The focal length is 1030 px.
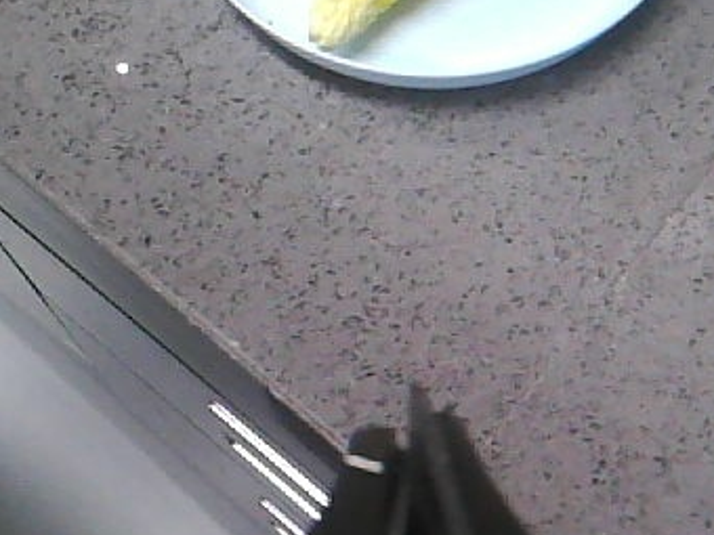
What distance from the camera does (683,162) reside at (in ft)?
1.105

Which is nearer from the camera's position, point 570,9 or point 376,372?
point 376,372

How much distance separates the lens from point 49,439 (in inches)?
46.70

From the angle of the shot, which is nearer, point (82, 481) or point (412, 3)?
point (412, 3)

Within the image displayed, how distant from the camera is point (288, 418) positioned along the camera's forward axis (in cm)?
32.2

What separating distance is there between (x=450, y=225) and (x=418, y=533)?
0.243 meters

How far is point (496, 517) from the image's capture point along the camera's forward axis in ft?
0.300

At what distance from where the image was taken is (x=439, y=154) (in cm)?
34.1

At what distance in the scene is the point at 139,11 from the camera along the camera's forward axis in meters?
0.370

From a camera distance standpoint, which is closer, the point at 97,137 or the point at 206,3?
the point at 97,137

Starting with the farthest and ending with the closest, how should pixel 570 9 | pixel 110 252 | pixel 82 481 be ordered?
pixel 82 481 → pixel 570 9 → pixel 110 252

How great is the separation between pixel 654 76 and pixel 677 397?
0.115 metres

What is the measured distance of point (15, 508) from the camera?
115.8 cm

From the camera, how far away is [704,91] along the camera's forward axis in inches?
13.73

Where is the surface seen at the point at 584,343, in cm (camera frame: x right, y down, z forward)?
(6.9, 2.3, 31.2)

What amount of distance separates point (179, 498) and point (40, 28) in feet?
2.806

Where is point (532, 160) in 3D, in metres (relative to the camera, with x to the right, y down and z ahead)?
(0.058, -0.035, 0.339)

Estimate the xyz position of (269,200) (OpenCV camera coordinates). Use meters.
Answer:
(-0.028, -0.022, 0.335)

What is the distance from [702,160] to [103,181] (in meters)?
0.197

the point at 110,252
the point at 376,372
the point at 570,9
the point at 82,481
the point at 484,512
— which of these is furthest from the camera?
the point at 82,481

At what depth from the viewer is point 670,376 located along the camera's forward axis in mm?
306

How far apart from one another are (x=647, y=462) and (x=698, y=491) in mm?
15

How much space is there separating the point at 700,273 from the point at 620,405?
0.169 ft
